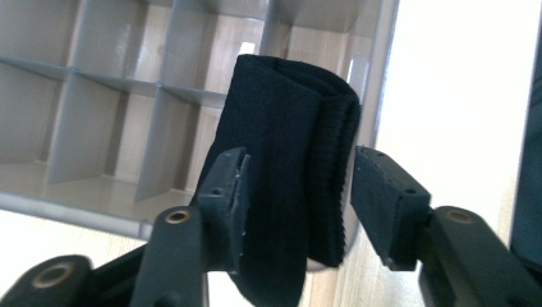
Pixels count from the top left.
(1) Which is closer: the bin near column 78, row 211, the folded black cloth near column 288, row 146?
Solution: The folded black cloth.
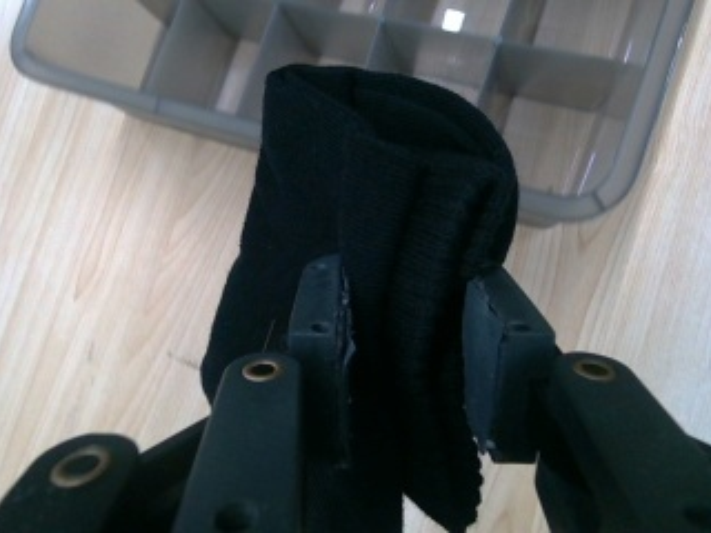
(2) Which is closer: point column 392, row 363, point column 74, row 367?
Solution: Point column 392, row 363.
